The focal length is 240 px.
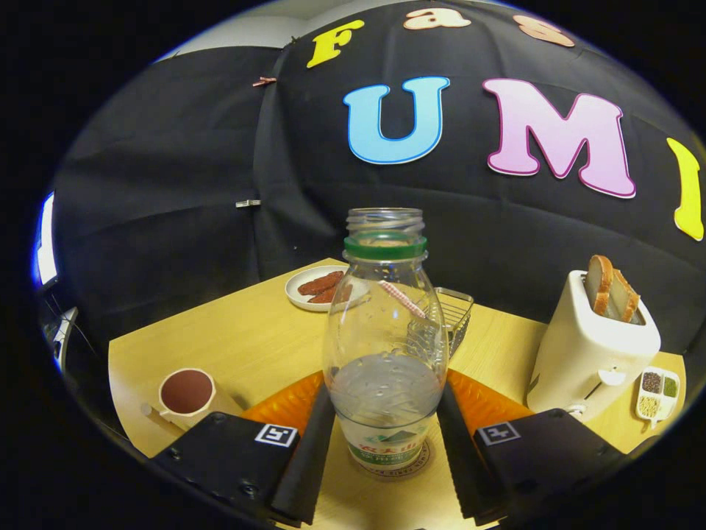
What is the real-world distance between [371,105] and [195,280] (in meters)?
0.945

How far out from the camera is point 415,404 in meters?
0.087

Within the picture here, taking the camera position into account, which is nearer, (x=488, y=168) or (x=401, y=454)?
(x=401, y=454)

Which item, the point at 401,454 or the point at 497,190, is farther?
the point at 497,190

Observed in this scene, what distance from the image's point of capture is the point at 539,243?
35.9cm

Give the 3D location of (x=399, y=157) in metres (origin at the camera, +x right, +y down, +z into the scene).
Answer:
(0.101, -0.295, 0.511)

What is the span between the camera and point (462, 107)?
367mm

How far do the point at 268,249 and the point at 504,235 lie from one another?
2.892 ft

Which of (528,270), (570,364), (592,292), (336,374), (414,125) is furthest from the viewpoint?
(414,125)

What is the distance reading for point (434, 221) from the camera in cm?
50.8

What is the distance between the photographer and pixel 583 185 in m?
0.261

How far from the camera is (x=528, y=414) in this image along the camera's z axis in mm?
63

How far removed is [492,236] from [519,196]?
11.3 cm

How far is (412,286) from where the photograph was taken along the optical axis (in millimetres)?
91

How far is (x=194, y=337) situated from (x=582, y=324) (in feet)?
1.956

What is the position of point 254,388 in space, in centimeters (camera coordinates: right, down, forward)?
(-14.9, 19.5, 27.9)

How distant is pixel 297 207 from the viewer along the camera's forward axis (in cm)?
86.5
